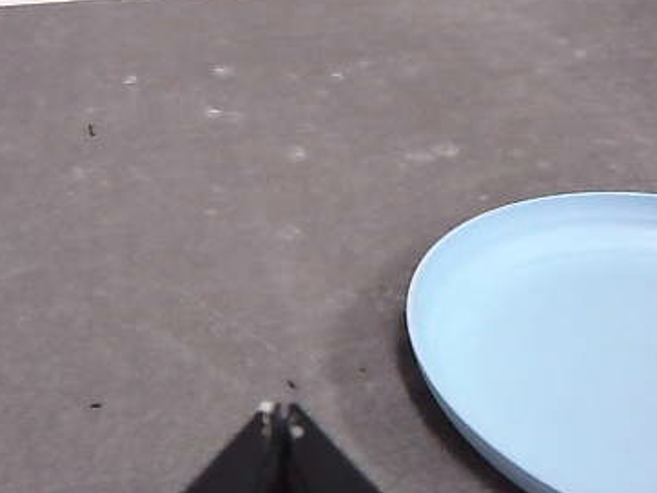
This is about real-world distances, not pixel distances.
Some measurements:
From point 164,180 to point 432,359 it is 208 millimeters.
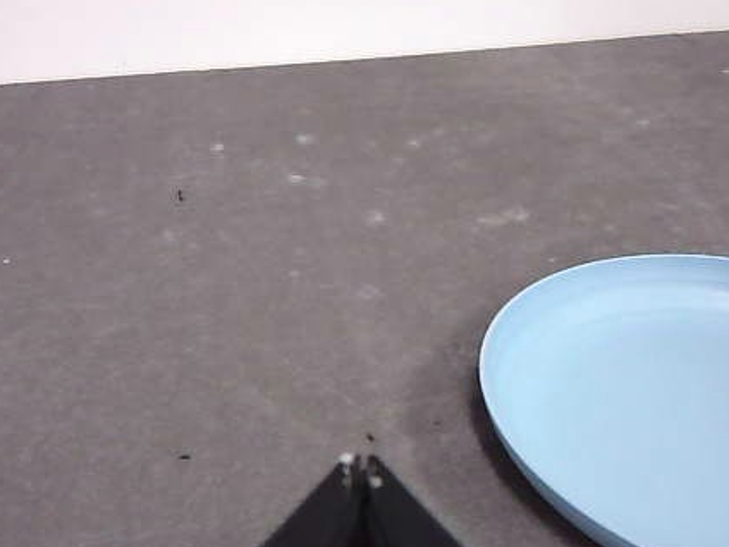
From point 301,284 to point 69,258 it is 133 millimeters.
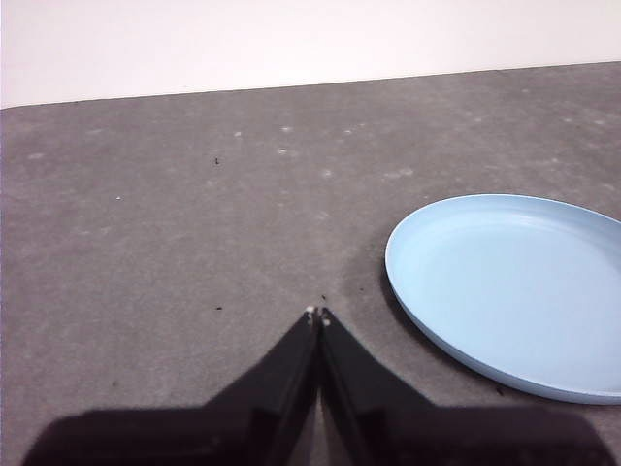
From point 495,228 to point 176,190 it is 304 millimeters.
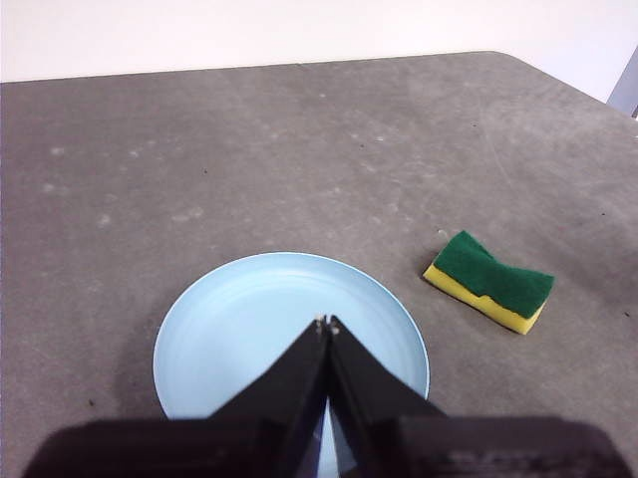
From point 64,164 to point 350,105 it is 428 millimeters.
